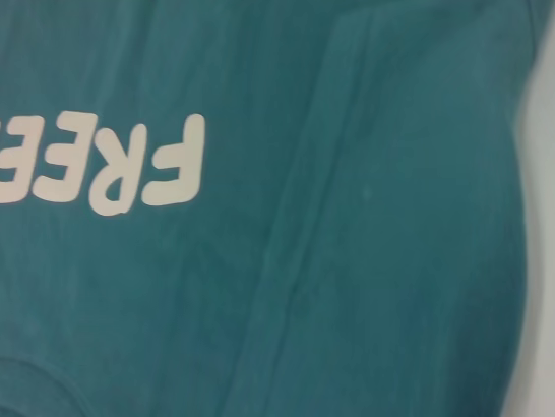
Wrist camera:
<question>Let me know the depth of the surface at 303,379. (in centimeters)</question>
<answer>24.8 cm</answer>
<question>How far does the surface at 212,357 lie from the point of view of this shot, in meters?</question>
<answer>0.271 m</answer>
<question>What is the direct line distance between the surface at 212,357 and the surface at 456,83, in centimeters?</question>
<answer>15.6 cm</answer>
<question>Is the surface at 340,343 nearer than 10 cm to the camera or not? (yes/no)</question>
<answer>no</answer>
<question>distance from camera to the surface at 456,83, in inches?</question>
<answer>10.0 in</answer>
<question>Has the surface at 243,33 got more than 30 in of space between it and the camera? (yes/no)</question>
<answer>no</answer>
